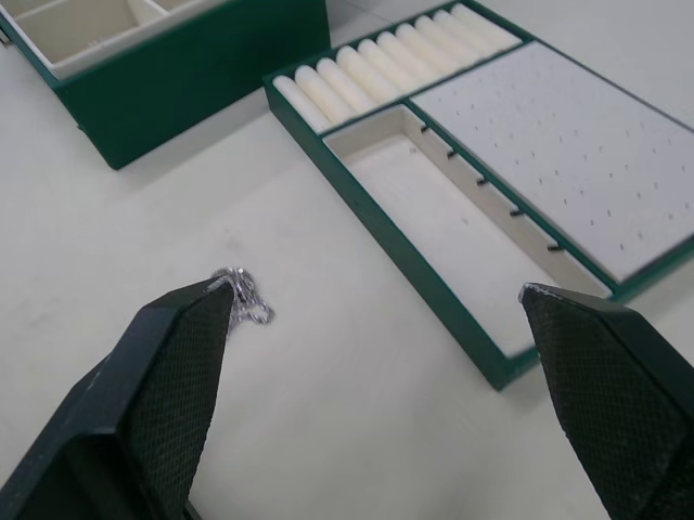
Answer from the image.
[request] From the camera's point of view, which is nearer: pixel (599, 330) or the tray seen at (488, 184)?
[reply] Pixel (599, 330).
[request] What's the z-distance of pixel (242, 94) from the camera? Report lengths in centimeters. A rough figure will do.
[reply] Around 27cm.
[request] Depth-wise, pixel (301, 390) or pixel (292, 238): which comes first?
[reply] Pixel (301, 390).
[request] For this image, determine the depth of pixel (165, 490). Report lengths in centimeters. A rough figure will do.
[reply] Around 6cm.
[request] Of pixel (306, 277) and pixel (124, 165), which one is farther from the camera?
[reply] Pixel (124, 165).
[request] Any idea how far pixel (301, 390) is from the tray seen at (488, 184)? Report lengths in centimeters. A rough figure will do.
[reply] Around 12cm.
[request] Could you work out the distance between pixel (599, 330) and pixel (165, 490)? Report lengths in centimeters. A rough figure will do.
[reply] Around 7cm.
